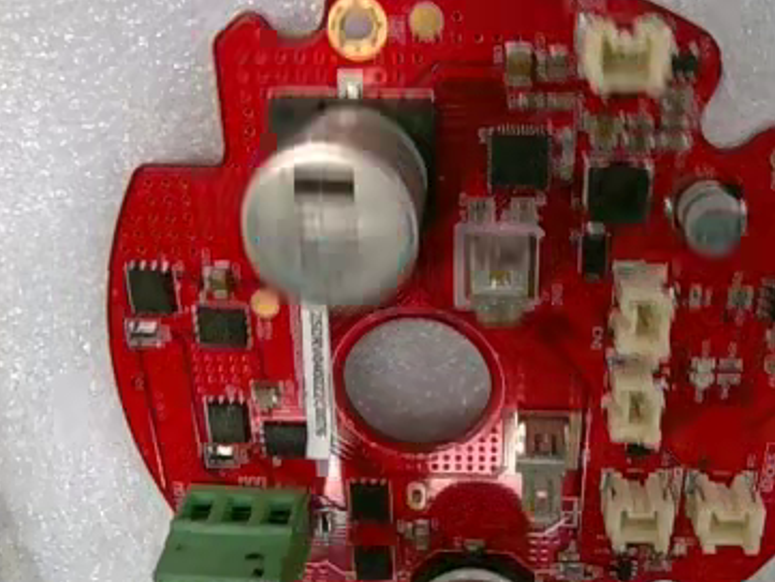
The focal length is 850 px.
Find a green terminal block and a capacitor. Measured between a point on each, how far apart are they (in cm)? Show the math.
Green terminal block: pixel (215, 550), depth ≈ 10.1 cm
Capacitor: pixel (348, 207), depth ≈ 7.6 cm
Offset across the image ≈ 4.4 cm
Depth offset = 10.1 - 7.6 = 2.5 cm
Straight-line distance = √(offset across the image² + depth offset²) = √(4.4² + 2.5²) = 5.1 cm
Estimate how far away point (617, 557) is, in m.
0.11
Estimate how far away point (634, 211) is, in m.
0.09
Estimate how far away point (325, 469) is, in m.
0.11
